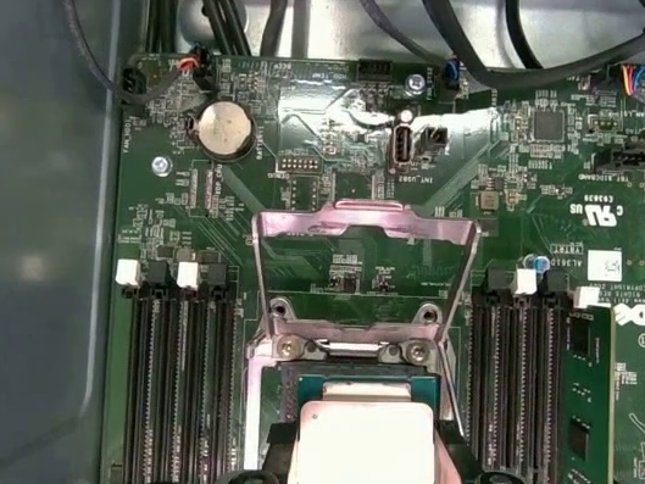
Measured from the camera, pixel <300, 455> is 150 millimetres away.
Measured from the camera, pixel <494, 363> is 174 millimetres away.
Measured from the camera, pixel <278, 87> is 185 millimetres away.
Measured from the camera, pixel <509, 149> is 182 millimetres away.
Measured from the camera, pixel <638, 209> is 180 millimetres away.
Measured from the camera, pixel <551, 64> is 197 millimetres away.
